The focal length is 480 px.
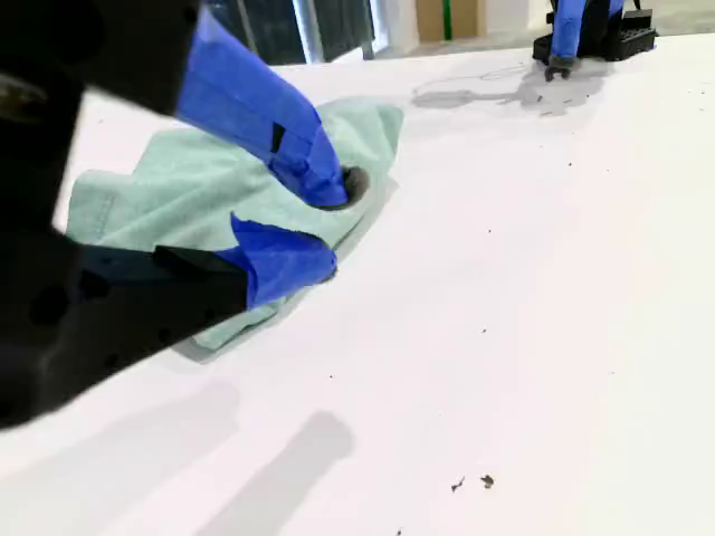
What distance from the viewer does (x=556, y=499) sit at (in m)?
0.103

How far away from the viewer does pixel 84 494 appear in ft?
0.385

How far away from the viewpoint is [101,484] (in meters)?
0.120

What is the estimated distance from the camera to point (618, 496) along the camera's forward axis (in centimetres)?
10.3

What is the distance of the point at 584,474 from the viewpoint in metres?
0.108

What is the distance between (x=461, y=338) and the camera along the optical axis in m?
0.147

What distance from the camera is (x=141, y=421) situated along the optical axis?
134 mm

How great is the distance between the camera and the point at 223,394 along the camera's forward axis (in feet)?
0.455
